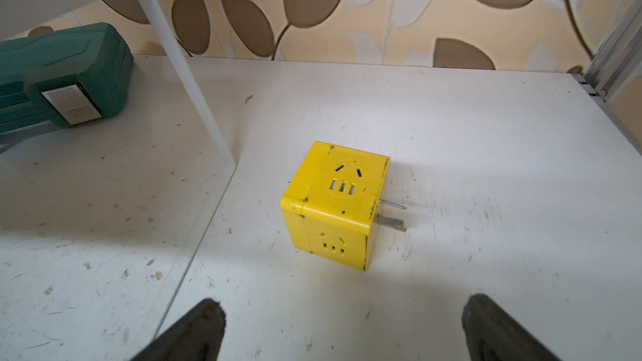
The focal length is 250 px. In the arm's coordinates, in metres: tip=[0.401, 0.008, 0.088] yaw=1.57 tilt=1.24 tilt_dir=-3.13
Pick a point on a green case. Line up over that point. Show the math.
Green case: pixel (81, 56)
Spot straight below the gripper: (344, 358)
Offset right in the image ≈ -0.323 m
Offset up in the image ≈ 0.276 m
Image right, in the arm's axes = (cos(yaw), sin(yaw)) = (cos(1.57), sin(1.57)) = (0.001, 1.000)
Image up, in the arm's axes = (-sin(yaw), cos(yaw)) = (-1.000, 0.001)
Move = offset right × image right + offset up × image up = -0.323 × (0.001, 1.000) + 0.276 × (-1.000, 0.001) = (-0.276, -0.323) m
Goal = tip + move = (0.401, 0.008) + (-0.276, -0.323) = (0.125, -0.315) m
Length of the move = √((-0.276)² + (-0.323)²) = 0.425 m
Lined up before the move (within 0.02 m)? 0.425 ≥ 0.02, so no
